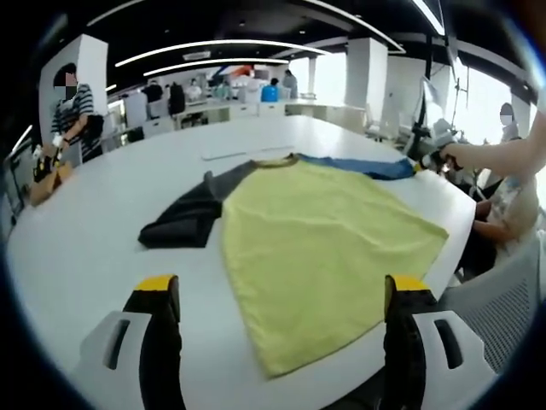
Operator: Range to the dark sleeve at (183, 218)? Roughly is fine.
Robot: 10 in
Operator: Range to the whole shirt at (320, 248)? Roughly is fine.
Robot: 10 in
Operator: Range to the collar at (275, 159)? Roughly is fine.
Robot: 19 in
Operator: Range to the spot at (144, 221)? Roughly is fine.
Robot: 11 in
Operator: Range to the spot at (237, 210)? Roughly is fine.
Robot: 12 in
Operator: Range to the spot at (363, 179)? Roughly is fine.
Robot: 16 in
